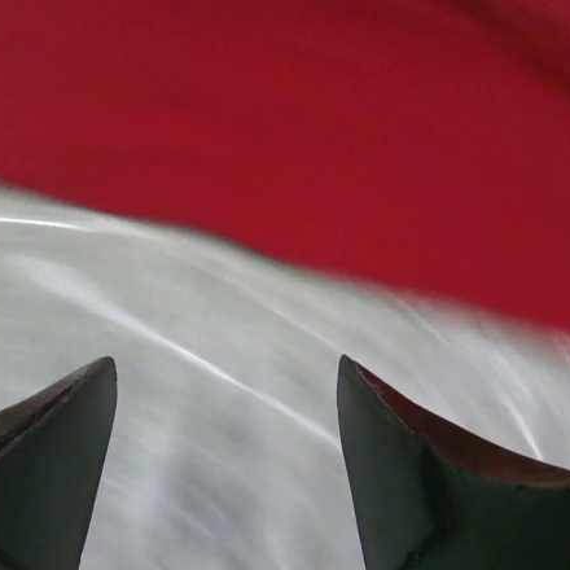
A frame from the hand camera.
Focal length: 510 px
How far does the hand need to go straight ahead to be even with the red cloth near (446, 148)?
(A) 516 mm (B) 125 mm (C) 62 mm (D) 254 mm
(B)
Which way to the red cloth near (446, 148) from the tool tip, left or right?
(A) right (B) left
(A)
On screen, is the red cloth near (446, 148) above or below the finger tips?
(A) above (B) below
(A)
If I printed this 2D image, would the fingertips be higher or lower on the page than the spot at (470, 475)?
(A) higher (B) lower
(A)
